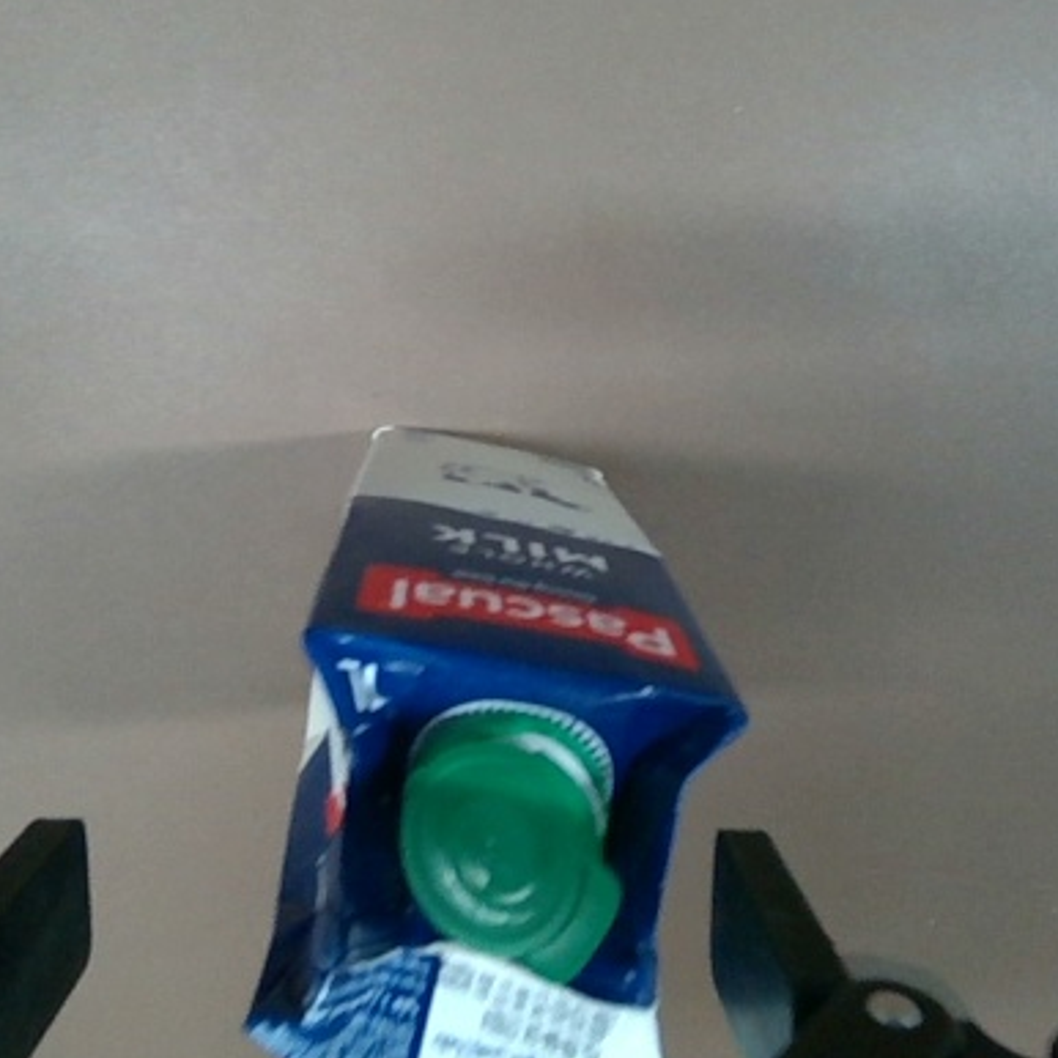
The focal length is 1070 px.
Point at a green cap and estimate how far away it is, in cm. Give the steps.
Position in the image: (511, 878)
Opposite edges: (511, 703), (511, 957)
Span in the image = 957 − 703 = 254 px
Real span ≈ 3.6 cm
Distance = focal length × real span ÷ span in the image = 1070 × 3.6 ÷ 254 = 15.2 cm
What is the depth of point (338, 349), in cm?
33.9
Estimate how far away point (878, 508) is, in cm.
35.5
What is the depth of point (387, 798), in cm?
16.3
